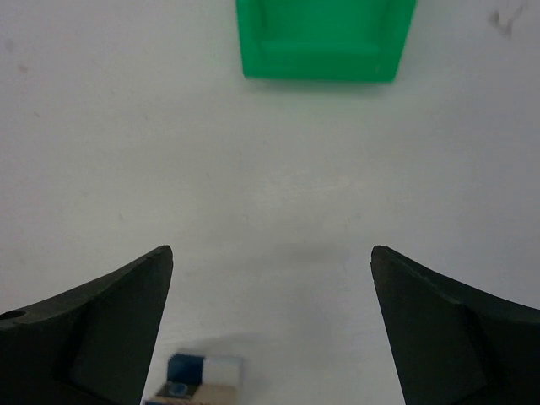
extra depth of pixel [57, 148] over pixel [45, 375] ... 0.228 m
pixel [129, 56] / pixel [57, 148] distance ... 0.104 m
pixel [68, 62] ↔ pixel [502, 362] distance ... 0.365 m
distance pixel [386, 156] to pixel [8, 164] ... 0.336 m
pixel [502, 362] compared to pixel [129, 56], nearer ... pixel [502, 362]
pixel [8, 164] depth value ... 0.298 m
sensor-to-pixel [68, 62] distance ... 0.295 m
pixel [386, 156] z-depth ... 0.273 m
